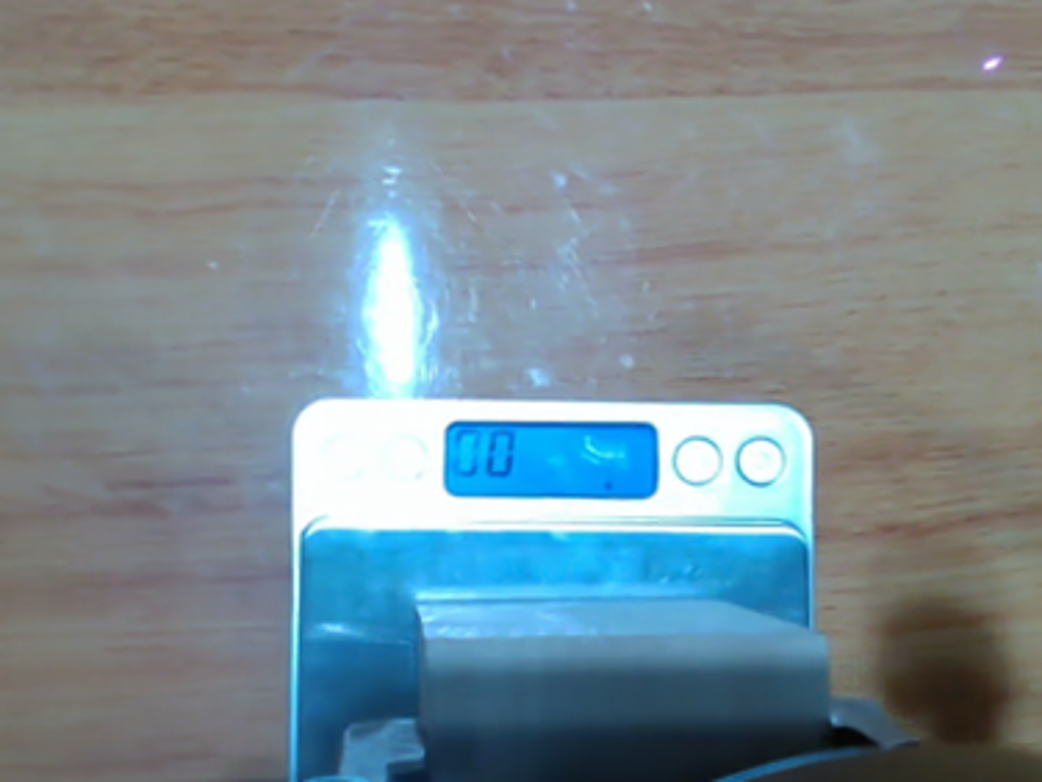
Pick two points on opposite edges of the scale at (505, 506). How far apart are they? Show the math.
Physical size ≈ 10.4 cm
Edge pixels: (295, 592), (813, 592)
Apparent size = 813 − 295 = 518 px
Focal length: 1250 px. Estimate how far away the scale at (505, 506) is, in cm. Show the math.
Depth = focal length × physical size ÷ apparent size = 1250 × 10.4 ÷ 518 = 25.1 cm
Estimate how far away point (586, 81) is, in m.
0.269
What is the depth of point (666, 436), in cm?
25.5
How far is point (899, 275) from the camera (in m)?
0.265
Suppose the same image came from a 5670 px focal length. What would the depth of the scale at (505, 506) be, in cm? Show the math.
Depth = focal length × physical size ÷ apparent size = 5670 × 10.4 ÷ 518 = 113.8 cm
